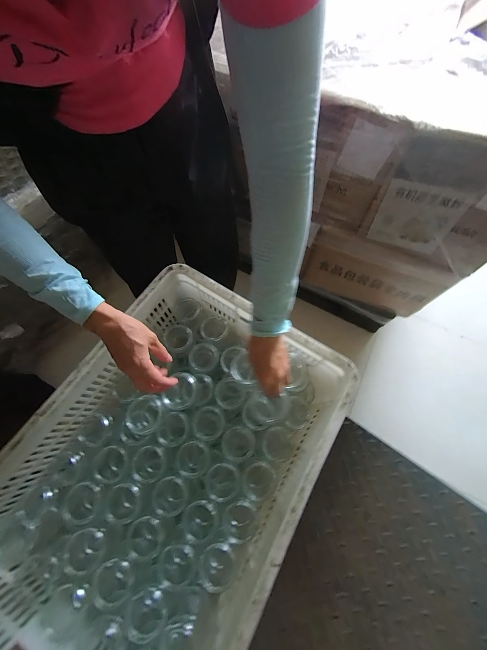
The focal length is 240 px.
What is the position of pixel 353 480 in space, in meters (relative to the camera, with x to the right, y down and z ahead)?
(0.293, 0.415, 0.632)

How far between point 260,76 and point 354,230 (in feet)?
2.032

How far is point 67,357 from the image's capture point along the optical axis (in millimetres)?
982

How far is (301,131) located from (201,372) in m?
0.434

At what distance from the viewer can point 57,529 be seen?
0.446 metres

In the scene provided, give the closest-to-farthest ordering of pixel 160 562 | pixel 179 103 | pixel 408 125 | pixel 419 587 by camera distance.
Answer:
pixel 179 103 → pixel 160 562 → pixel 408 125 → pixel 419 587

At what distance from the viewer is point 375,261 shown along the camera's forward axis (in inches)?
29.39

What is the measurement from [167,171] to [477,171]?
0.610 meters

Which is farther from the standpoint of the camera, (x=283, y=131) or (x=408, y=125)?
(x=408, y=125)

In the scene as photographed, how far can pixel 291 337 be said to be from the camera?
446mm

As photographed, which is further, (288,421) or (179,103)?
(288,421)

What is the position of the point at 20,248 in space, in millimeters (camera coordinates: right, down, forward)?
(-255, -87, 271)

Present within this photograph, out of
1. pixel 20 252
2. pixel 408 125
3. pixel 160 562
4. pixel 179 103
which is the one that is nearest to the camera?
pixel 20 252

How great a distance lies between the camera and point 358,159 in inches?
22.63

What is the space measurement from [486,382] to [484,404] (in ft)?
0.286

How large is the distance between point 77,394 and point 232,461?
30.4 centimetres

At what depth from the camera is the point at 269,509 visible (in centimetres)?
41.8

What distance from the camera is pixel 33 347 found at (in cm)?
88.1

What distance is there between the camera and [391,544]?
59.3 cm

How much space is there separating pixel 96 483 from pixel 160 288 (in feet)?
1.247

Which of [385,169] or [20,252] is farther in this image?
[385,169]

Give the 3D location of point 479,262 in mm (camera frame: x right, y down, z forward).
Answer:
(607, -159, 609)

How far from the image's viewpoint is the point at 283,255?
27.4 cm
